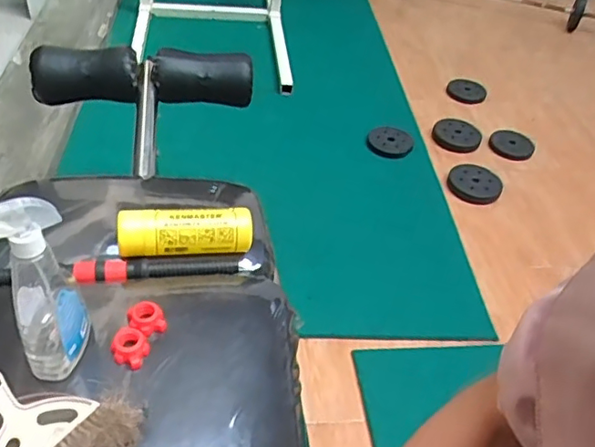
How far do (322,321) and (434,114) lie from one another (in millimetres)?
912

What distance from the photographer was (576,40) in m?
2.348

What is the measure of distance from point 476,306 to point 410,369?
637 mm

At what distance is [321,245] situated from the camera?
80.36 inches

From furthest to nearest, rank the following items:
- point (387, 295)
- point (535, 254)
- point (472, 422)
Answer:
1. point (387, 295)
2. point (535, 254)
3. point (472, 422)

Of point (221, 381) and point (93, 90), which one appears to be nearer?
point (221, 381)

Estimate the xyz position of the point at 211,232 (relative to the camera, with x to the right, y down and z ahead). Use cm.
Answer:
(-12.4, 1.3, 81.4)

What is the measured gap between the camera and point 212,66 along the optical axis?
4.227 feet

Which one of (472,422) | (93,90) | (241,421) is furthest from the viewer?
(93,90)

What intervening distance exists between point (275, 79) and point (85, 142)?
866 mm

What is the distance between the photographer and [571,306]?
26.0 cm

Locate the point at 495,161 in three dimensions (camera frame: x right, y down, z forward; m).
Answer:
(0.679, -0.215, 1.980)

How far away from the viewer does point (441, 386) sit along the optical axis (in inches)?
56.70

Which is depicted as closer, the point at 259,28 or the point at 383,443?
the point at 383,443

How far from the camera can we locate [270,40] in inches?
105.45

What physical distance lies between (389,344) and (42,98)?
106.4cm

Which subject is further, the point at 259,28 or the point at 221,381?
the point at 259,28

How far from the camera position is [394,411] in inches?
54.59

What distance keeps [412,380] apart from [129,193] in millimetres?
867

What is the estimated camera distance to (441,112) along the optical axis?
224.2cm

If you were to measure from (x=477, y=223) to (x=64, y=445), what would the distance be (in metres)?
1.533

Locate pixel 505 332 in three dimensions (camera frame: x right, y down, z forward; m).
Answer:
(0.605, 0.318, 1.680)

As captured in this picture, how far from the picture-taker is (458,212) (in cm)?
187.7
